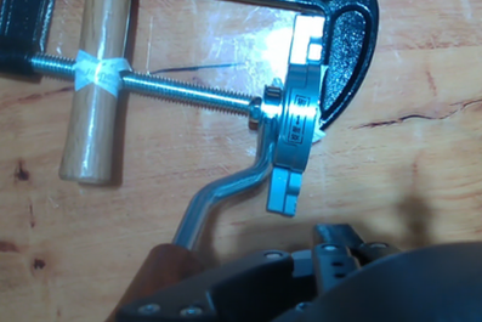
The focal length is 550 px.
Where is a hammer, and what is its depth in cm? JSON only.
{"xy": [85, 164], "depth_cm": 38.7}
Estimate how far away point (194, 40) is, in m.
0.445
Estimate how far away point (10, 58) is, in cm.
42.1
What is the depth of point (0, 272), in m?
0.446
